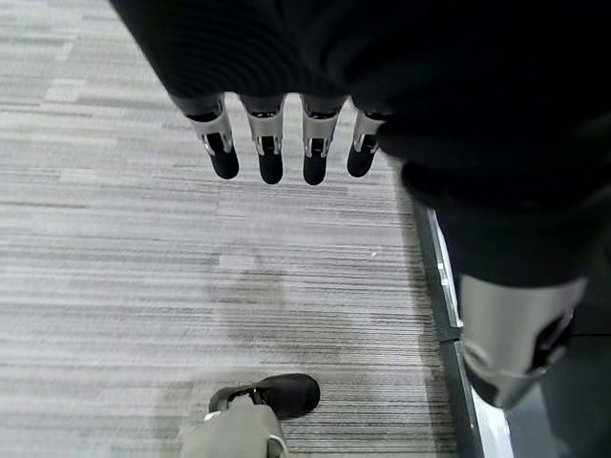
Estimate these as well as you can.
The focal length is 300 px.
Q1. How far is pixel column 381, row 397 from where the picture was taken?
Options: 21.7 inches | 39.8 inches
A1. 21.7 inches

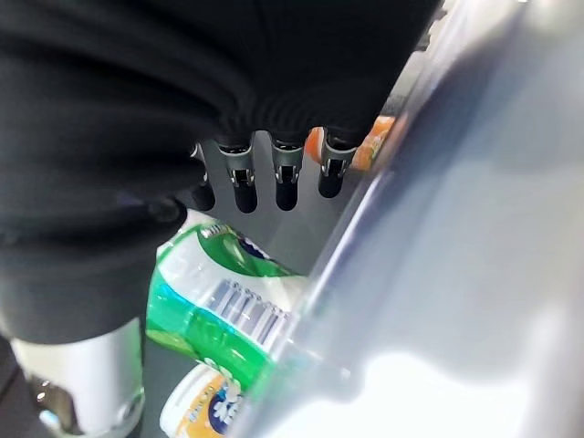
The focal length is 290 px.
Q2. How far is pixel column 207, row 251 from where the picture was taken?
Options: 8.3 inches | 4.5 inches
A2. 4.5 inches

